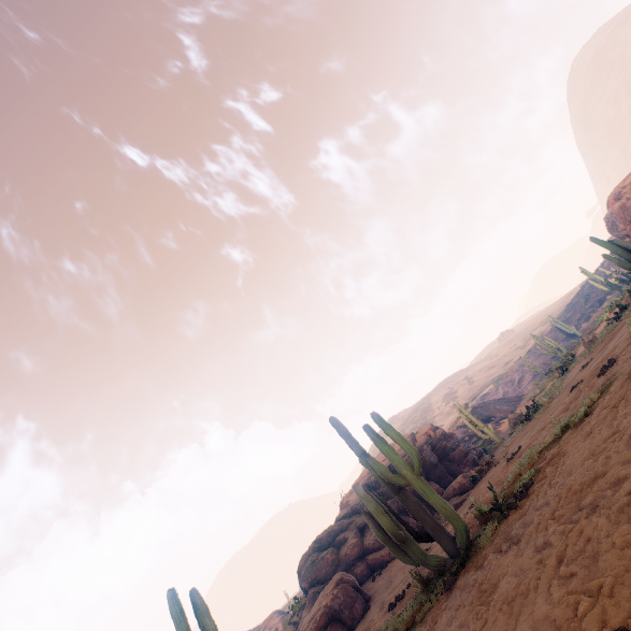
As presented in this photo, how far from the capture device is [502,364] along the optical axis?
223 ft

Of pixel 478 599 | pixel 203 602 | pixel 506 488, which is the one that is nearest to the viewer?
pixel 478 599

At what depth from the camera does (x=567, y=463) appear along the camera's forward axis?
5496mm

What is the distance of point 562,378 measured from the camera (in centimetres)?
1736

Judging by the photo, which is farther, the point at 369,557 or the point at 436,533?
the point at 369,557

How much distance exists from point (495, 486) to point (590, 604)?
8.59 m

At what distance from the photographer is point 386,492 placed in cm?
1852

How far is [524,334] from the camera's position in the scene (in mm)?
76986

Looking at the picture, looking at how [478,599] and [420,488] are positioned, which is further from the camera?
[420,488]

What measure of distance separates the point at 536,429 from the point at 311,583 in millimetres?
14430

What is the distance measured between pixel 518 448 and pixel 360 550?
33.7 ft

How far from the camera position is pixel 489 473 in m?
13.4

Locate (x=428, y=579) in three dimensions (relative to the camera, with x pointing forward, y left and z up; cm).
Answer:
(732, -238, -552)

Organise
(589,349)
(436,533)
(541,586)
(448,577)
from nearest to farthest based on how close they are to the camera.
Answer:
1. (541,586)
2. (448,577)
3. (436,533)
4. (589,349)

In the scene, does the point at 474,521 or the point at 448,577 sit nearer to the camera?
the point at 448,577

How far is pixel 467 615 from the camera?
4320 millimetres

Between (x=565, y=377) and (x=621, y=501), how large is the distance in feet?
53.6

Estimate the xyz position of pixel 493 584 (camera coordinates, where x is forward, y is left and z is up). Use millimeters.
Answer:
(4376, -2249, -3360)

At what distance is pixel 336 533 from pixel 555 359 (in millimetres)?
50126

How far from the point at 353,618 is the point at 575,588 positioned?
12606 millimetres

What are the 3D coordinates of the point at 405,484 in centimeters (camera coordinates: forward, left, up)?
(745, -196, -361)

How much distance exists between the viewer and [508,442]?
16.0 metres

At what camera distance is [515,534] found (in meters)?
5.08
